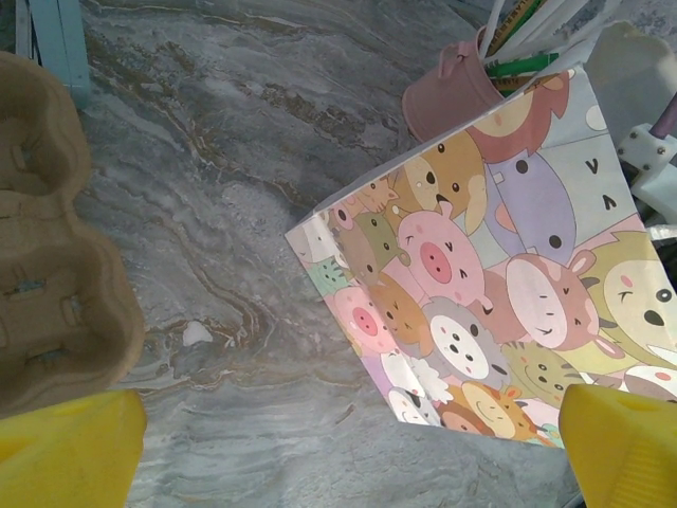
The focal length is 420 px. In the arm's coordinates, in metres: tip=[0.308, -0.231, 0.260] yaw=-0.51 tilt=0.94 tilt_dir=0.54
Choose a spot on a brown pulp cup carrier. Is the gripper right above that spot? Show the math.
Brown pulp cup carrier: at (71, 318)
Spot straight below the gripper: (151, 400)
Gap right in the picture ≈ -0.057 m
Gap up in the picture ≈ 0.052 m
Picture right, in the arm's axes = (cos(yaw), sin(yaw)) = (cos(-0.51), sin(-0.51)) = (0.873, -0.488)
Picture up, in the arm's axes = (-sin(yaw), cos(yaw)) = (0.488, 0.873)
Move = gap right × picture right + gap up × picture up = -0.057 × (0.873, -0.488) + 0.052 × (0.488, 0.873) = (-0.024, 0.073) m
New position = tip + move = (0.308, -0.231) + (-0.024, 0.073) = (0.284, -0.158) m
Distance to move = √((-0.024)² + 0.073²) = 0.077 m
Lined up (within 0.02 m)? 0.077 ≥ 0.02, so no
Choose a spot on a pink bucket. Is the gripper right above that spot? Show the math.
Pink bucket: at (455, 92)
Spot straight below the gripper: (151, 400)
Gap right in the picture ≈ 0.243 m
Gap up in the picture ≈ 0.310 m
Picture right, in the arm's axes = (cos(yaw), sin(yaw)) = (cos(-0.51), sin(-0.51)) = (0.873, -0.488)
Picture up, in the arm's axes = (-sin(yaw), cos(yaw)) = (0.488, 0.873)
Move = gap right × picture right + gap up × picture up = 0.243 × (0.873, -0.488) + 0.310 × (0.488, 0.873) = (0.363, 0.152) m
New position = tip + move = (0.308, -0.231) + (0.363, 0.152) = (0.671, -0.079) m
Distance to move = √(0.363² + 0.152²) = 0.394 m
Lined up (within 0.02 m)? 0.394 ≥ 0.02, so no
